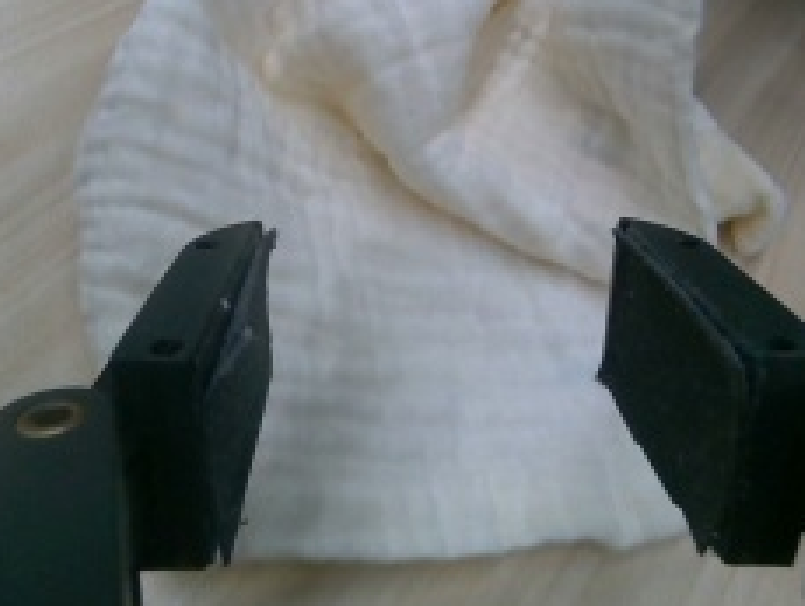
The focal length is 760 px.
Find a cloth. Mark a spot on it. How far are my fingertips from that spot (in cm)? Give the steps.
Where the fingertips would meet: at (432, 282), depth ≈ 11.4 cm
Cloth: at (400, 89), depth ≈ 18.8 cm
Ahead = object depth − fingertip depth = 18.8 − 11.4 = 7.4 cm
Right of the fingertips ≈ -0.1 cm
Down from the fingertips ≈ -4.3 cm
Total distance = √(ahead² + right² + down²) = √(7.4² + (-0.1)² + (-4.3)²) = 8.6 cm
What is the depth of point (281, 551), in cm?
14.6
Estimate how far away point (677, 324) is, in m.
0.08
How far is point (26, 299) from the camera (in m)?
0.17
